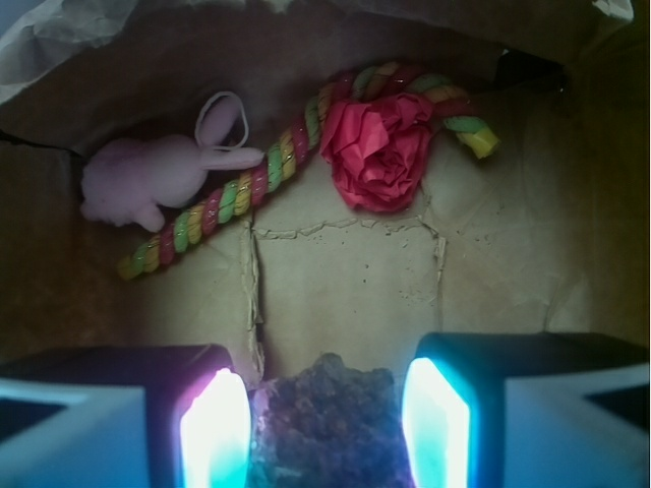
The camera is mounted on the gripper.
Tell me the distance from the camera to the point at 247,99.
188 millimetres

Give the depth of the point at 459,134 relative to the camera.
166 millimetres

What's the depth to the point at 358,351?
190 millimetres

